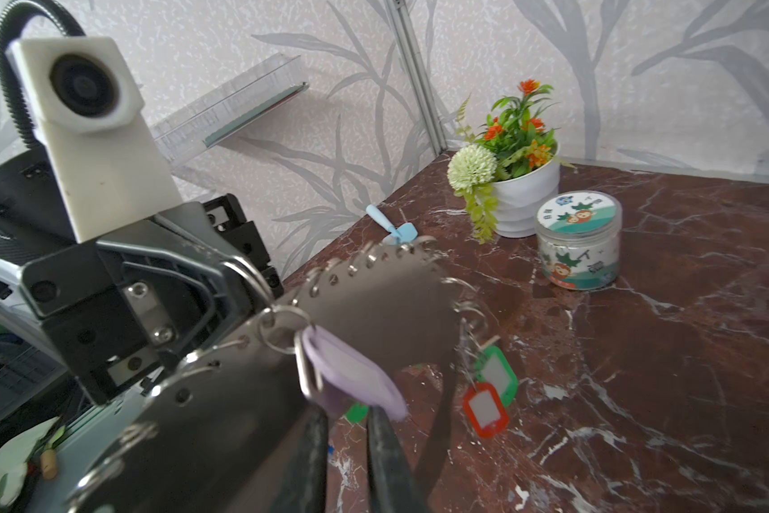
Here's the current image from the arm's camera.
For a person standing where the camera is and facing the same way, which hand, left or right, is nearer to the jar? right
If the lilac tag seen at (343, 365) tows the jar behind it, which way is the pair heading in the image, right or left? left
When painting this scene from back to front, would the jar be painted before the lilac tag seen at (343, 365)? yes
If an ultrasonic sensor beside the lens pinged both, which echo would return first: the jar or the lilac tag seen at (343, 365)? the lilac tag
